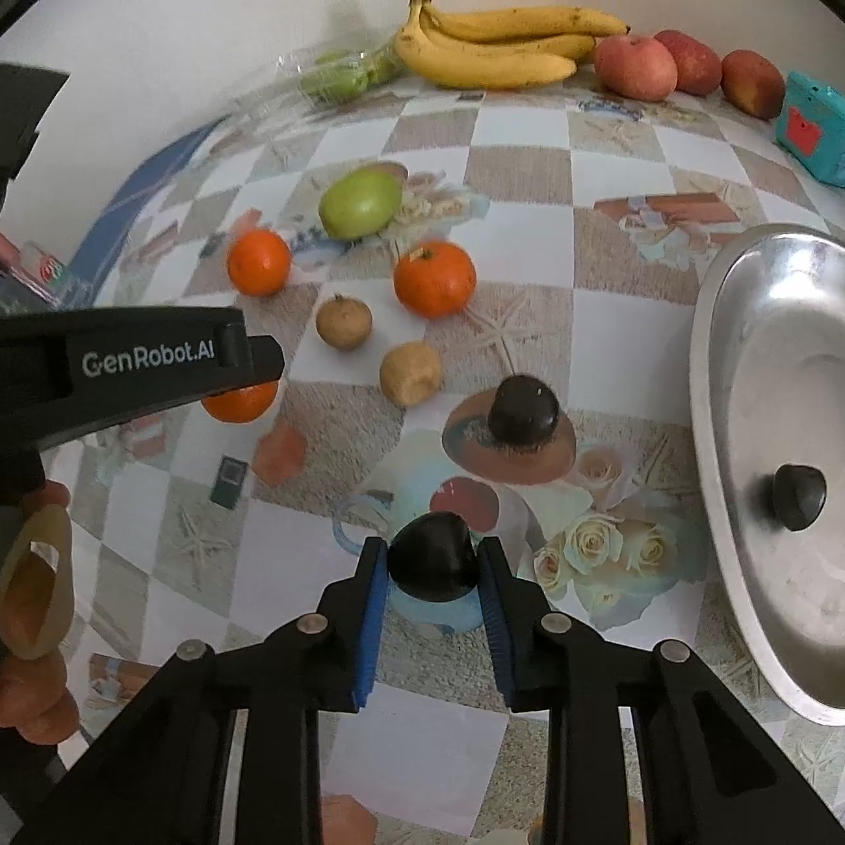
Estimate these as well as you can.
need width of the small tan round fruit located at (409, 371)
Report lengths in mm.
Approximately 26 millimeters.
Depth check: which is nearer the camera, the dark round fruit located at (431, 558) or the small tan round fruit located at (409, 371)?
The dark round fruit.
